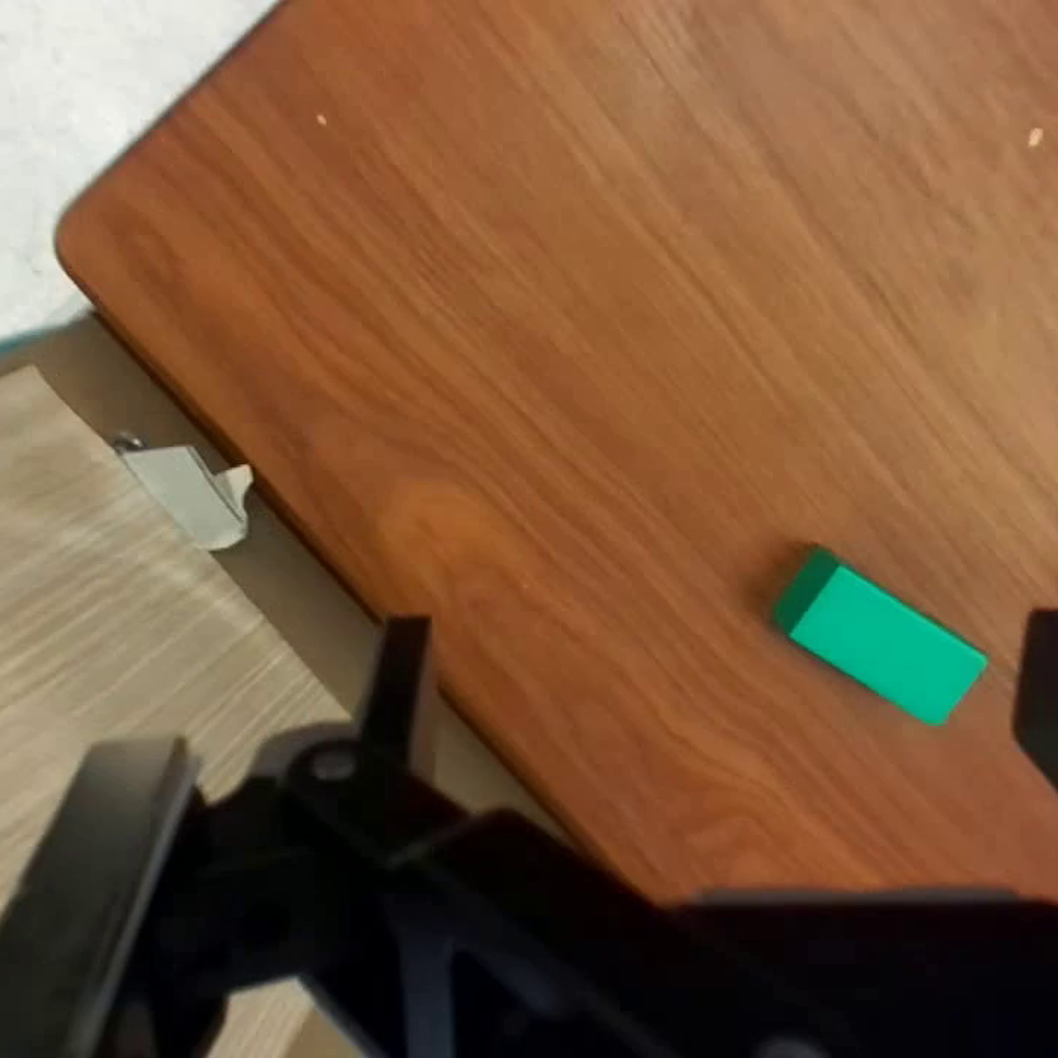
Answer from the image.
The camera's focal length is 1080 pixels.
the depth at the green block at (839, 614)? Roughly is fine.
Roughly 37 centimetres.
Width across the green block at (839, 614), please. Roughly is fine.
Roughly 3 centimetres.
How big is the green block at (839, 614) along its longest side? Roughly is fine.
Roughly 7 centimetres.
